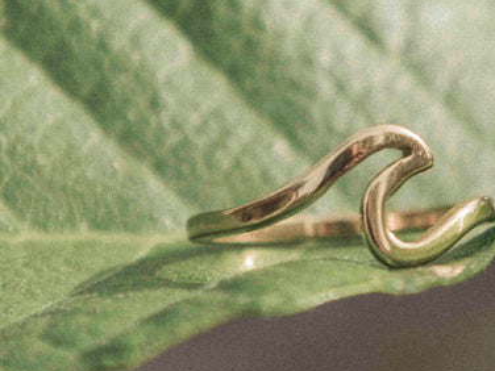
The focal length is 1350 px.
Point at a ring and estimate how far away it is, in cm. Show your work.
Location: (371, 205)
Edge pixels: (187, 221), (490, 197)
Apparent size = sqrt((490 - 187)**2 + (221 - 197)**2) = 304 px
Physical size ~ 1.9 cm
Distance = focal length * physical size / apparent size = 1350 * 1.9 / 304 = 8.4 cm
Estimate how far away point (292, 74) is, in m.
0.092
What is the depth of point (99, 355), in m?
0.064
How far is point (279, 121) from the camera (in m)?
0.090
